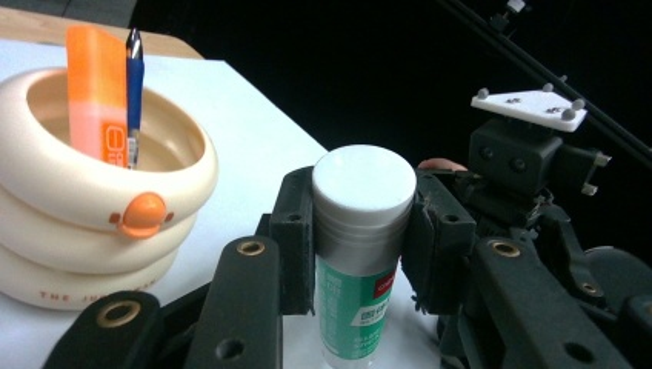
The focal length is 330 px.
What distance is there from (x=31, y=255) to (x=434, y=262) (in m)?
0.171

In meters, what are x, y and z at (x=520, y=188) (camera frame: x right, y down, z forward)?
(0.112, 0.002, 0.192)

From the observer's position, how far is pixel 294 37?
3.742ft

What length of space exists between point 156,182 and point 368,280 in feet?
0.346

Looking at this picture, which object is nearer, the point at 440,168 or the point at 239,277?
the point at 239,277

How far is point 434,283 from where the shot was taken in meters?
0.078

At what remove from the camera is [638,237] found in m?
0.935

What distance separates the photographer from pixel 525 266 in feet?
0.203

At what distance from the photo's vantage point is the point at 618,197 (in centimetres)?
93.0

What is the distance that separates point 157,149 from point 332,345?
0.162m

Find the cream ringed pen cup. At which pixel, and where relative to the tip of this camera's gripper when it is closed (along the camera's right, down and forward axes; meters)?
[93,222], offset (-0.107, 0.008, 0.025)

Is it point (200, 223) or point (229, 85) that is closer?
point (200, 223)

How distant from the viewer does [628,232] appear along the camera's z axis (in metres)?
0.943

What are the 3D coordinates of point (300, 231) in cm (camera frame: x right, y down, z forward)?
(-0.6, 1.0, 7.5)

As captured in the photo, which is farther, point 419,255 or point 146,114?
point 146,114

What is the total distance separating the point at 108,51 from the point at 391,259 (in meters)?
0.168

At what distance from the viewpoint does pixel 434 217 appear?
0.253ft

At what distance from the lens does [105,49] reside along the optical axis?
16.1 centimetres
